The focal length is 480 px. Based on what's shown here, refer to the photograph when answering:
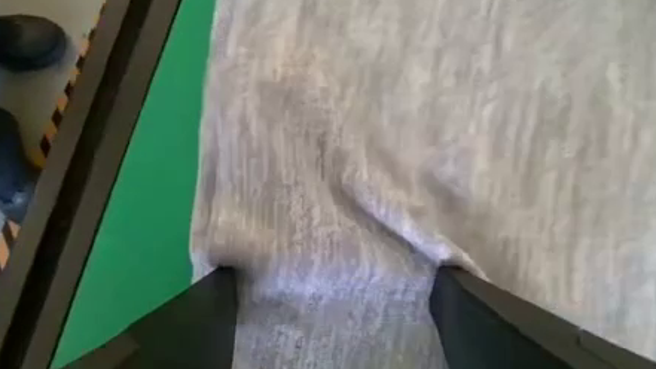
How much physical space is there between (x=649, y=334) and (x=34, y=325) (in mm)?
144

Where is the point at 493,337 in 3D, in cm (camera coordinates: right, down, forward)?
(2.9, 2.6, 8.4)

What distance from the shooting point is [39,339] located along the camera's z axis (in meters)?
0.112

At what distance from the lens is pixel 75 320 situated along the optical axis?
0.113 metres

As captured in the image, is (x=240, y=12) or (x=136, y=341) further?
(x=240, y=12)

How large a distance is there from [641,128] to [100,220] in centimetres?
13.4

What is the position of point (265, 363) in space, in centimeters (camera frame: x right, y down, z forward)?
(-1.4, 4.0, 10.6)

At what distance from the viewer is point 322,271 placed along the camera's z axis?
0.107 meters

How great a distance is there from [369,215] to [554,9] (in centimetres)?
7.2

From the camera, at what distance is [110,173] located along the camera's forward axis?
0.121 m

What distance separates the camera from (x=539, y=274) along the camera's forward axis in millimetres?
112

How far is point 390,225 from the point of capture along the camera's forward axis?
0.112 m

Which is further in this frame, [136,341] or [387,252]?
[387,252]

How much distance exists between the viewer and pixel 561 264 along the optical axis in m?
0.113

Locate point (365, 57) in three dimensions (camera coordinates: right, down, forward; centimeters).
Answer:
(0.9, -3.2, 12.6)

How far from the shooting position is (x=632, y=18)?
12.8 centimetres

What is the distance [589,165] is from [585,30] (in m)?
0.035

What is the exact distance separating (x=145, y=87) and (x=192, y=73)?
0.043ft

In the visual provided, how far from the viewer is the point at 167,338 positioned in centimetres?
6.7

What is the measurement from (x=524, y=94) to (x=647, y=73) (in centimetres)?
3.0
